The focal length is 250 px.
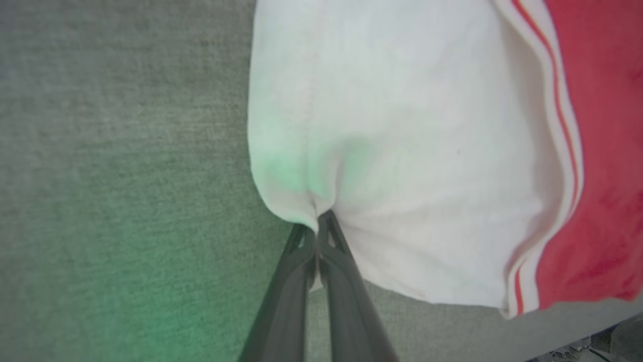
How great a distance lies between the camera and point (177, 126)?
0.218 feet

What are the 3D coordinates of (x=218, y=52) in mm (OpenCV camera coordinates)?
(-26, -32, 64)

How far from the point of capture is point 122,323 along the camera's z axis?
0.08 meters

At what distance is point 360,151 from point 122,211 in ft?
0.24

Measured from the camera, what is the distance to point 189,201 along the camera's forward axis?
7.2 centimetres

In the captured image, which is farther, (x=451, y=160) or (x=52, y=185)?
(x=451, y=160)

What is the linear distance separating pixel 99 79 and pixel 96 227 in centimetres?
4.1

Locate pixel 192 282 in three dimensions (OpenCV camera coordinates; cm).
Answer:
(-4.1, 3.5, 7.9)

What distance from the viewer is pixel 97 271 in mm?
72

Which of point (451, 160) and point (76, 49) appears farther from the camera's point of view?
point (451, 160)

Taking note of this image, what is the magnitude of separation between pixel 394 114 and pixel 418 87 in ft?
0.04

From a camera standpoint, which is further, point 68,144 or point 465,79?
point 465,79

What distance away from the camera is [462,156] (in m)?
0.09

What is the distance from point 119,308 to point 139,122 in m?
0.06

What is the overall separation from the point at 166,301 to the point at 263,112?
0.07 metres

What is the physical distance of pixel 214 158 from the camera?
0.07 meters

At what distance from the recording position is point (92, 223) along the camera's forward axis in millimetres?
68

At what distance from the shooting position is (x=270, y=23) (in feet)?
0.21

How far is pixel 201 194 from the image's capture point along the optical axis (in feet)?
0.24

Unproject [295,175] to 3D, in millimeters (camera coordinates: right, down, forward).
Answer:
(-8, 1, 77)
